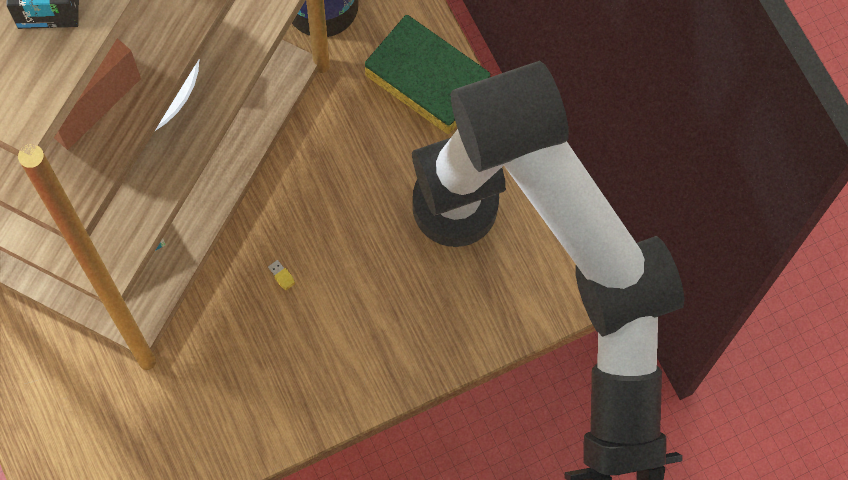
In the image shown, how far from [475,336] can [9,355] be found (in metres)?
0.450

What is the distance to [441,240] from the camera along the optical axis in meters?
1.643

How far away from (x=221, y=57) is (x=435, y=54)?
26.8cm

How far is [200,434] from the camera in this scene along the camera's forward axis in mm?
1595

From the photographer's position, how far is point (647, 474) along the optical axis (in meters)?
1.429

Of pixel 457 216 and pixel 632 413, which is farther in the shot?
pixel 457 216

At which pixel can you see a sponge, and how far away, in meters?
[422, 71], 1.686 meters

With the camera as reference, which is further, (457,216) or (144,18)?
(457,216)

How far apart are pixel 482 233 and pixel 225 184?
25.8 cm

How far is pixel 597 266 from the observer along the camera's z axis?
1341 millimetres

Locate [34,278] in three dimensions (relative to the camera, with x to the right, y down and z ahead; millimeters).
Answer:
(-377, 37, 1623)

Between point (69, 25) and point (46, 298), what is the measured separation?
0.544 m

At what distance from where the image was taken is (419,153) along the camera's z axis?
1.553m

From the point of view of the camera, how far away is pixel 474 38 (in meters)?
2.490

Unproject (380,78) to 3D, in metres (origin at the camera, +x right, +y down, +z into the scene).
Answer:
(-0.044, -0.163, 1.691)

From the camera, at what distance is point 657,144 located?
6.336 ft

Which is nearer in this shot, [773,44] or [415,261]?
[773,44]

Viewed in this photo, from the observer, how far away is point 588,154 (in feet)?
7.293
